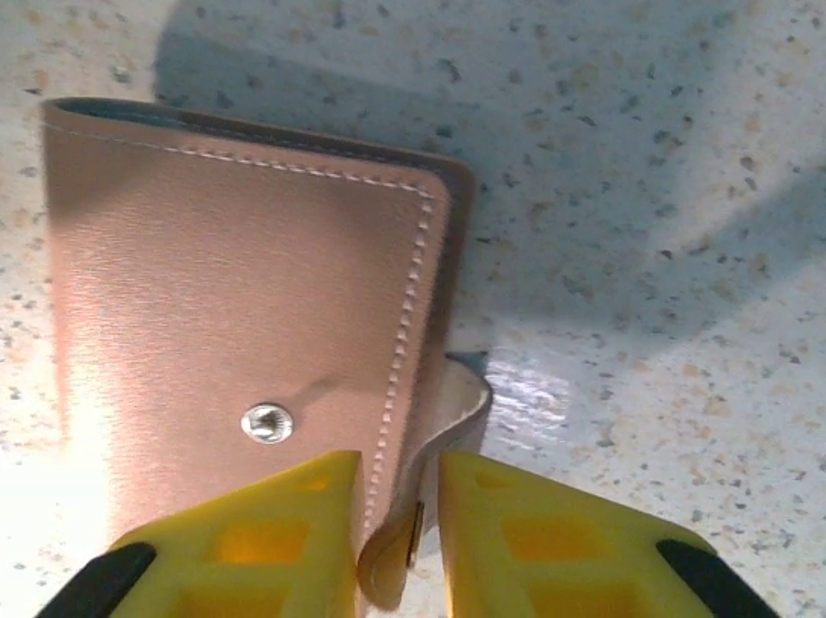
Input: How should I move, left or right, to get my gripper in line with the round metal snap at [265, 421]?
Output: left
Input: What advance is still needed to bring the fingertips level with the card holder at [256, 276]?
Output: 2.2 centimetres
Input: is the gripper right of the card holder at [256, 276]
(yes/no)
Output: yes
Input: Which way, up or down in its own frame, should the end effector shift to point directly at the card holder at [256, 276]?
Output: up
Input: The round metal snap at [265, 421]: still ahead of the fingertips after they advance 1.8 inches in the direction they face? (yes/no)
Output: no
